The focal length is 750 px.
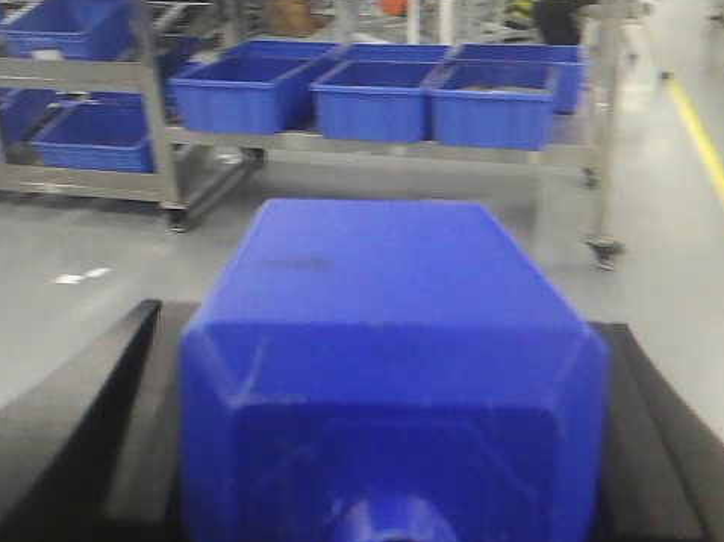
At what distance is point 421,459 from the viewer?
0.074m

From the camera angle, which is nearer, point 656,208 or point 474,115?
point 474,115

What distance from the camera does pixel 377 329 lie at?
0.078 m

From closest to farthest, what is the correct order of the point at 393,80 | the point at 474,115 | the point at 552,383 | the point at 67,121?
1. the point at 552,383
2. the point at 474,115
3. the point at 393,80
4. the point at 67,121

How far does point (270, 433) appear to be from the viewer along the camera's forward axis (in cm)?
7.3

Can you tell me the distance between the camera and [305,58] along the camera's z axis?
2.683 m

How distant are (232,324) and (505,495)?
3.2 centimetres

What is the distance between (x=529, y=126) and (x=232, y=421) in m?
2.130

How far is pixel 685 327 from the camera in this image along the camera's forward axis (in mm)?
2037

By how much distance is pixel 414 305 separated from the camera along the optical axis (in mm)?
83

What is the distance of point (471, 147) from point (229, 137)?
2.510 ft

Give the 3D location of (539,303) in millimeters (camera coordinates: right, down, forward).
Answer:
(20, 4, 84)

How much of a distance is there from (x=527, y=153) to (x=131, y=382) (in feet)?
7.051

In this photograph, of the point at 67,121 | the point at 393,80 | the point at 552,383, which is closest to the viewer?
the point at 552,383

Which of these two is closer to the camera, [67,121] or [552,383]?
[552,383]

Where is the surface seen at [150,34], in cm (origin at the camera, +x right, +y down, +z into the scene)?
(-66.3, -74.3, 231.2)

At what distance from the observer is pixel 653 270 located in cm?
230.9

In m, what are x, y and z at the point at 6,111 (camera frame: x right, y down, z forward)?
(-1.320, -0.595, 2.778)

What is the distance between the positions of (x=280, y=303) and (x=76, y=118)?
9.802 ft

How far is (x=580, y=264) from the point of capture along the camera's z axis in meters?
2.351

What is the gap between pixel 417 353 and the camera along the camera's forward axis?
77mm

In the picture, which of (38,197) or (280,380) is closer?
(280,380)
